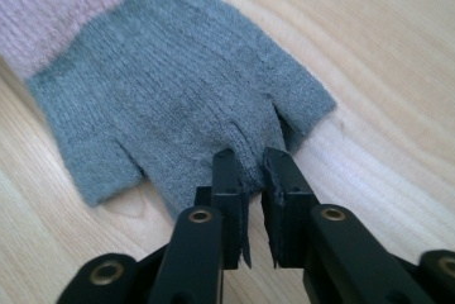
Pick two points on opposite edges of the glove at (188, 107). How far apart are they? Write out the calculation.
Physical span ≈ 12.3 cm
Edges: (41, 107), (334, 107)
Span in the image = 334 - 41 = 293 px
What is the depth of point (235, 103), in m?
0.099
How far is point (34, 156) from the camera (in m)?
0.137
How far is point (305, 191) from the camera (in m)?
0.073
